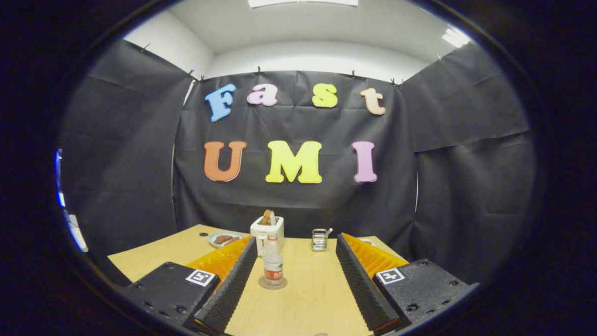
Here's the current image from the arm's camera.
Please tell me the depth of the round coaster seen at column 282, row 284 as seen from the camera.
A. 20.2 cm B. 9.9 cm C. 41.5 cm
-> C
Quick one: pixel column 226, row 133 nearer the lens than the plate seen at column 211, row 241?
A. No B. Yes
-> A
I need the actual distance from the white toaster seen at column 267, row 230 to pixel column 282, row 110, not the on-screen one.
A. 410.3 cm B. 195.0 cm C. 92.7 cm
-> C
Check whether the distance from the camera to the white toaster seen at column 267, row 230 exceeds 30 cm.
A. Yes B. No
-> A
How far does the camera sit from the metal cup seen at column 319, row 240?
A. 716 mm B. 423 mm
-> A
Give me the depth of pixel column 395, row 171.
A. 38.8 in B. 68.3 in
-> A
